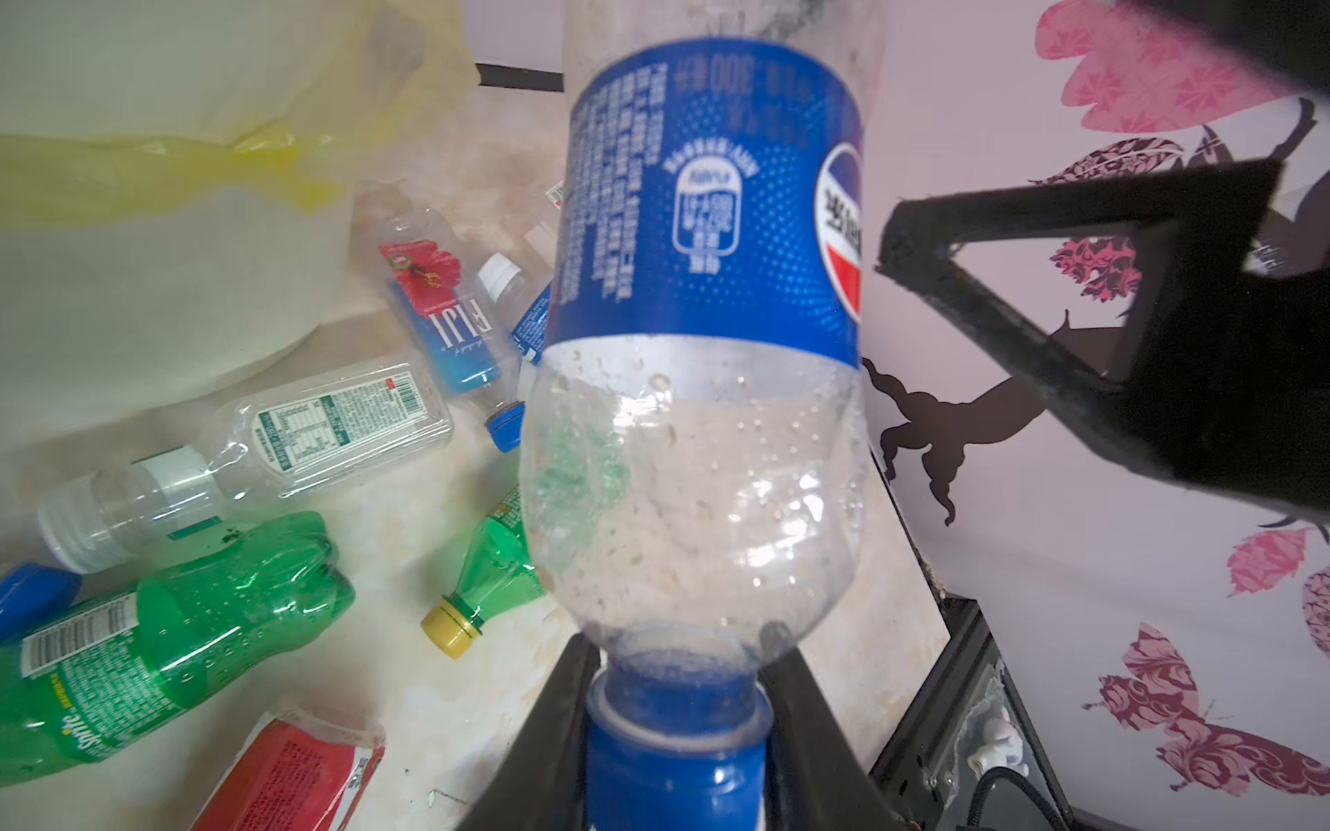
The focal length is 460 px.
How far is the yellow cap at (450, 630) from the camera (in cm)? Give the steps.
Actual size ≈ 2.9 cm
Edges: (430, 612), (468, 647)
Apparent size = √((468 - 430)² + (647 - 612)²) = 52 px
Distance = focal length × actual size / apparent size = 460 × 2.9 / 52 = 25.7 cm
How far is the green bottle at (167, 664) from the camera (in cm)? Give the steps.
Actual size ≈ 5.4 cm
Edges: (127, 590), (190, 707)
Apparent size = √((190 - 127)² + (707 - 590)²) = 133 px
Distance = focal length × actual size / apparent size = 460 × 5.4 / 133 = 18.7 cm
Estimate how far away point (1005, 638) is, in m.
0.603
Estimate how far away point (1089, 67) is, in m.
0.403
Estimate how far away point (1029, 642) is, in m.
0.582
